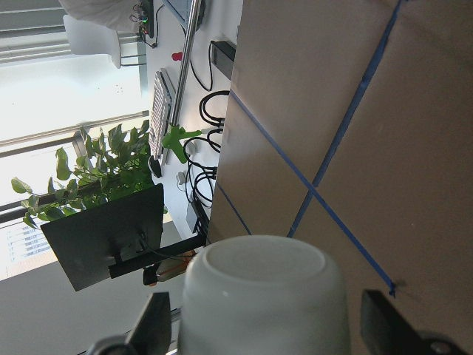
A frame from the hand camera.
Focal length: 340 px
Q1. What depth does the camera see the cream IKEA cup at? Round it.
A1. about 12 cm

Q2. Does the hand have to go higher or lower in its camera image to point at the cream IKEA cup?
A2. up

